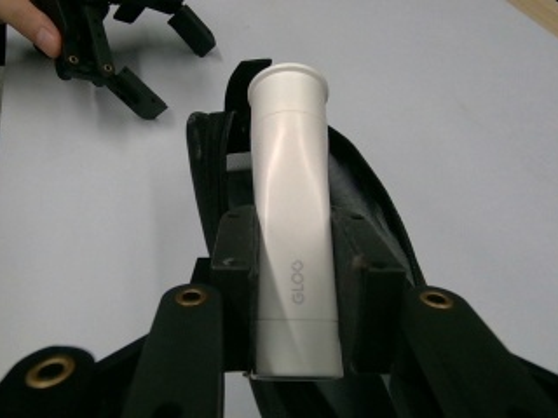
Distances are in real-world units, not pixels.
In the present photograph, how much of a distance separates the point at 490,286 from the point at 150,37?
345 millimetres

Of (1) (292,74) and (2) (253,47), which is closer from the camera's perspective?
(1) (292,74)

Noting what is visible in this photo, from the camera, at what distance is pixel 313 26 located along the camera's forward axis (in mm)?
373

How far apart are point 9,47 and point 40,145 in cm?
14.4

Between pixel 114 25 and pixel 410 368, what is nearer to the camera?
pixel 410 368

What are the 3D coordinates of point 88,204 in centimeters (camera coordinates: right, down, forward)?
(-12.5, -0.3, 24.0)

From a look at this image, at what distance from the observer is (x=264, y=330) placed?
0.293 feet

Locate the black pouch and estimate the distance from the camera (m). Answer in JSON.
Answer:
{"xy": [372, 183], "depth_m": 0.161}

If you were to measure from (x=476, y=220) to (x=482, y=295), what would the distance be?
0.175 feet

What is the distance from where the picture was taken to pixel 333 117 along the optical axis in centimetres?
30.1

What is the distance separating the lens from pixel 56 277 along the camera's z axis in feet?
0.689

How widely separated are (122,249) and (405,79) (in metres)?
0.270

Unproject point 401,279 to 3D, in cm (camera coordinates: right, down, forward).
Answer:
(2.3, 1.4, 7.4)

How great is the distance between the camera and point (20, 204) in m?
0.237

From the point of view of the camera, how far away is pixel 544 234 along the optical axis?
0.252 metres

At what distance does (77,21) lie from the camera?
0.244 meters

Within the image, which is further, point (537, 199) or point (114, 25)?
point (114, 25)

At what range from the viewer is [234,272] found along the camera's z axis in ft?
0.243
